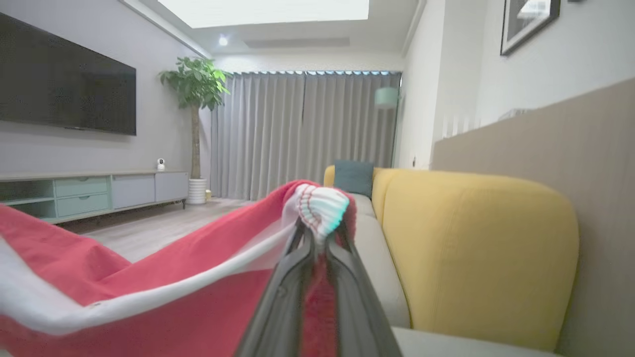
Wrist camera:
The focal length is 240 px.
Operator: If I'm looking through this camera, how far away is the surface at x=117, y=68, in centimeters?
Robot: about 237.3 cm
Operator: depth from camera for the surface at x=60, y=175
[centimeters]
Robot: about 174.7 cm
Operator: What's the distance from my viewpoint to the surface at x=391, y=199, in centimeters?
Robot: about 133.8 cm
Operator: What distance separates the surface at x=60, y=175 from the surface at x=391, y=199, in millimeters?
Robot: about 2368 mm
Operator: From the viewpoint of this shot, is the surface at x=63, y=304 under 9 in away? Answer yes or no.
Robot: yes
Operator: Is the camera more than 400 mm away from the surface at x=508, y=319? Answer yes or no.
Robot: yes
